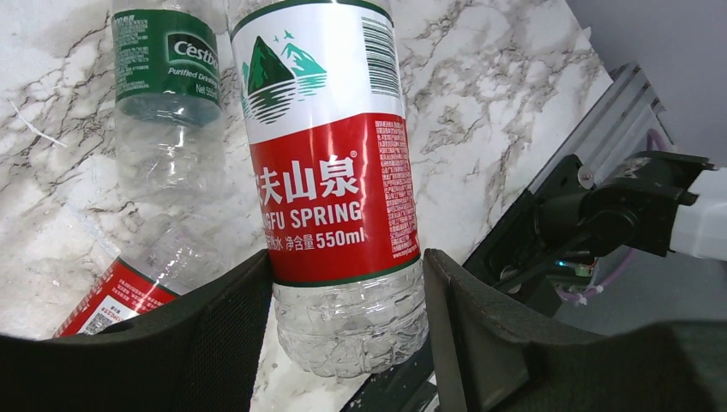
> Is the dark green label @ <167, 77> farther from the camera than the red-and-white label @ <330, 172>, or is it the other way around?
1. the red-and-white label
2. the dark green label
2
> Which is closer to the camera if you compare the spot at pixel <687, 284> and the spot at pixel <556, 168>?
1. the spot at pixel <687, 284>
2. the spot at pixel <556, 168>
2
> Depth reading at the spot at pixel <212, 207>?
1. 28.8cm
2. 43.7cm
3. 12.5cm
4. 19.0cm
1
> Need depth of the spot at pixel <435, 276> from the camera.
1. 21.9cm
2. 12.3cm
2
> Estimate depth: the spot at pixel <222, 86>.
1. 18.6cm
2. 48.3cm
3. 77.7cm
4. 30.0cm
4
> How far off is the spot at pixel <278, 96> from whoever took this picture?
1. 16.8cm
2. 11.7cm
2
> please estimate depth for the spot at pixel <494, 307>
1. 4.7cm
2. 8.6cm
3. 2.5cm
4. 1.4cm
2
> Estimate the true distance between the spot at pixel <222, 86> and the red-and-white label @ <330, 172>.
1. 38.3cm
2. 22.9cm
2
